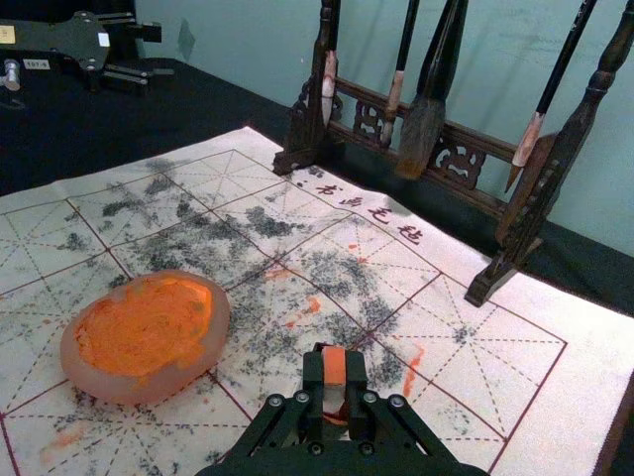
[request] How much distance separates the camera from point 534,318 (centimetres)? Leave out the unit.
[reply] 29.1
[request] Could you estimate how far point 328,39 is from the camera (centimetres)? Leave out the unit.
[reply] 36.9
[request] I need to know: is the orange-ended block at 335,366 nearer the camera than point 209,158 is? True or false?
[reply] True.
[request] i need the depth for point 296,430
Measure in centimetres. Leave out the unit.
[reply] 13.5
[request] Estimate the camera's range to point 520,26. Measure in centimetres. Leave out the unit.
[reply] 36.3
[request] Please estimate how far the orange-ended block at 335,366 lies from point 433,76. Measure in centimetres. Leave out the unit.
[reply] 22.8
